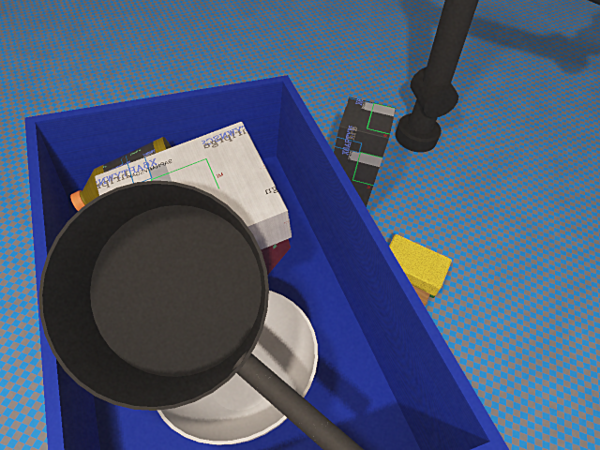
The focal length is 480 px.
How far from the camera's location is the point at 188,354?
521 millimetres

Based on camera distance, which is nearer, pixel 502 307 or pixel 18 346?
pixel 18 346

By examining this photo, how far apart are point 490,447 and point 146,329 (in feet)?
1.19

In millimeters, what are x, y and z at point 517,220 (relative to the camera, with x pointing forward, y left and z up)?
(872, -384, 8)

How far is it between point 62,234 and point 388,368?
44.1cm

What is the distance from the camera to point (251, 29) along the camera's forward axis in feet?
3.83

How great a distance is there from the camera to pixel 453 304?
0.75 m

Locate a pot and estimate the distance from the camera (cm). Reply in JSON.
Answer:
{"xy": [164, 304], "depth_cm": 52.4}

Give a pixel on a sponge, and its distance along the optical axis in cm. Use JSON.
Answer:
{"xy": [420, 264], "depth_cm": 75.2}

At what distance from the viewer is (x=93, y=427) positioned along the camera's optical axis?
56.2 cm

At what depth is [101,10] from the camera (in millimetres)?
1157

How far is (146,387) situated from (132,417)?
0.559 feet

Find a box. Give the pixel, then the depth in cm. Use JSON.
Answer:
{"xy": [363, 142], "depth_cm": 68.6}

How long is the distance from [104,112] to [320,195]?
342 millimetres

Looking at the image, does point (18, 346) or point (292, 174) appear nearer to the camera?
point (18, 346)

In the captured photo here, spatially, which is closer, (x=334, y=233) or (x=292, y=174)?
(x=334, y=233)

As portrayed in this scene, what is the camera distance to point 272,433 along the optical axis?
0.61 metres

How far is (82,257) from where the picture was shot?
481mm

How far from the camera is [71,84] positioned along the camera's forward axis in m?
0.98

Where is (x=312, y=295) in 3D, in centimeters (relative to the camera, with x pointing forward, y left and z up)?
(73.2, -1.9, -10.7)
